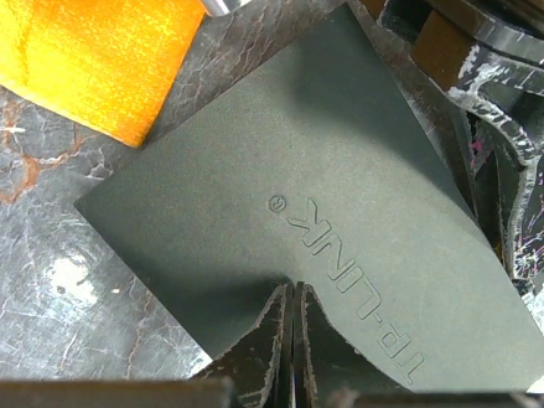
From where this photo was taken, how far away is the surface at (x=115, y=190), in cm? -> 14.0 cm
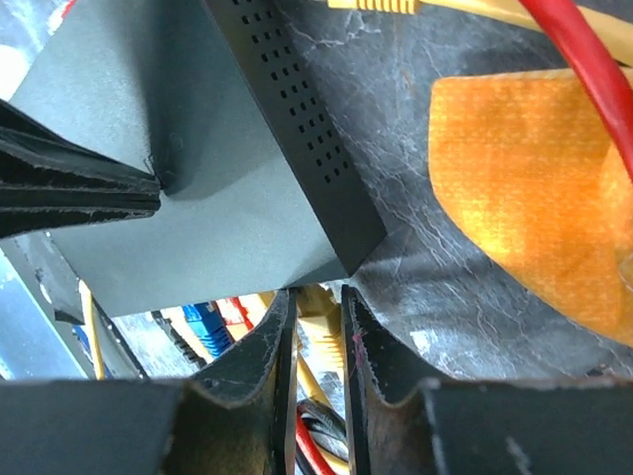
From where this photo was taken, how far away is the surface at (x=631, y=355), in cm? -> 10.9 cm
